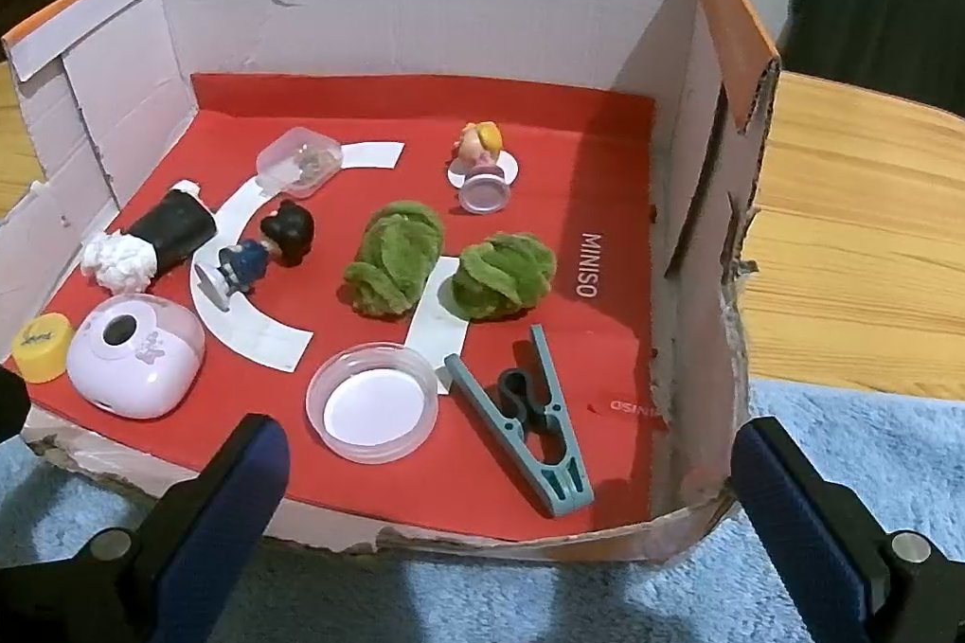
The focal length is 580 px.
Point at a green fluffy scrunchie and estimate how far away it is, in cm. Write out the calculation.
Location: (387, 274)
Opposite edges: (366, 315), (420, 204)
Size in the image = √((420 - 366)² + (315 - 204)²) = 123 px
Actual size ≈ 4.3 cm
Distance = focal length · actual size / size in the image = 580 · 4.3 / 123 = 20.3 cm
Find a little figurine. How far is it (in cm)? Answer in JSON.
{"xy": [287, 231], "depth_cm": 20.5}
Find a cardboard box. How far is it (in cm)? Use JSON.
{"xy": [651, 17], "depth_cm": 20.4}
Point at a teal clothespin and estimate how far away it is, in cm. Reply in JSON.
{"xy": [561, 483], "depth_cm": 15.6}
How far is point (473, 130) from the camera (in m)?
0.236
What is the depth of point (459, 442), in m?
0.171
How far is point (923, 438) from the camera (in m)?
0.165
